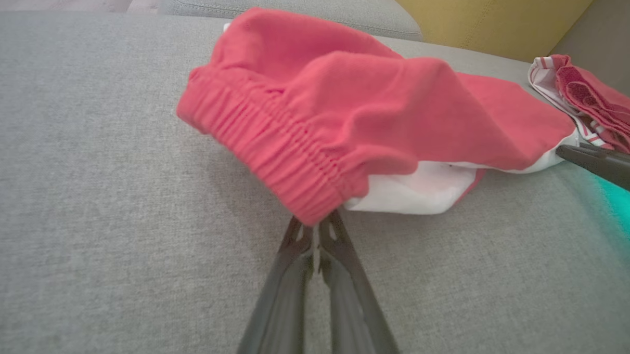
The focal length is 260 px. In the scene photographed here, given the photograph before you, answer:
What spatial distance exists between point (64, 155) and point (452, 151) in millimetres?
205

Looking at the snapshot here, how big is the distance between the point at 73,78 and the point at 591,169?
380mm

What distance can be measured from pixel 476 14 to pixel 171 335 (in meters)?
0.71

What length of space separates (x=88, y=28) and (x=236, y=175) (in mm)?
231

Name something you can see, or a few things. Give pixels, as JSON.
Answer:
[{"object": "gathered elastic waistband", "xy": [273, 148]}]

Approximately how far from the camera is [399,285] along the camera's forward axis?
0.408ft

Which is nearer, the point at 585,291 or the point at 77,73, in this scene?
the point at 585,291

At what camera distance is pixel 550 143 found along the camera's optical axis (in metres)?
0.20

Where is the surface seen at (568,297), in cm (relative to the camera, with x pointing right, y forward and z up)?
(15.3, 14.3, -7.2)

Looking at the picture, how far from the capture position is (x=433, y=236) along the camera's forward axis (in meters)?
0.14

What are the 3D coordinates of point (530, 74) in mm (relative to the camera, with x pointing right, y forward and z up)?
(281, 324, 135)

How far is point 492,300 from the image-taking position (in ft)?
0.43

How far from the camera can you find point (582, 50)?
0.57 metres

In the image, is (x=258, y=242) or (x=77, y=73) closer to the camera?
(x=258, y=242)

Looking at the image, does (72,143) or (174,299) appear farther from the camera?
(72,143)

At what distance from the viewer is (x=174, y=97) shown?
17.4 cm

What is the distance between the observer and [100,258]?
0.341 feet

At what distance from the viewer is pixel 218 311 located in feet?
0.34
